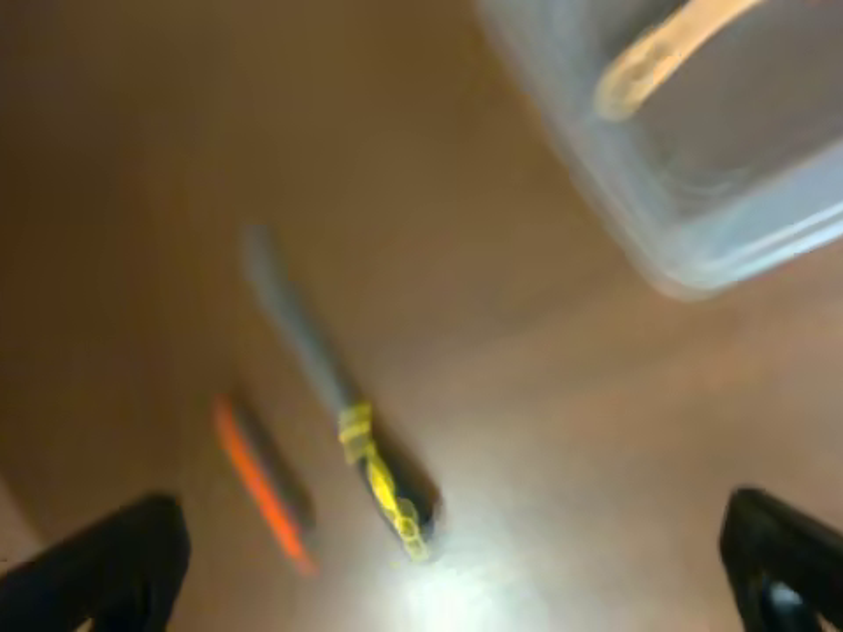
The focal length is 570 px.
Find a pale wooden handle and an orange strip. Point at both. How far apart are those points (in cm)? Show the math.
Pale wooden handle: pixel (657, 53), depth ≈ 29.4 cm
Orange strip: pixel (239, 453), depth ≈ 44.8 cm
Offset in the image plane ≈ 36.8 cm
Depth offset = 44.8 - 29.4 = 15.4 cm
Total distance = sqrt(offset in the image plane^2 + depth offset^2) = sqrt(36.8^2 + 15.4^2) = 39.9 cm
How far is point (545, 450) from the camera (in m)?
0.38
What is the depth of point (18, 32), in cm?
38.8
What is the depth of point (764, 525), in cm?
8.3
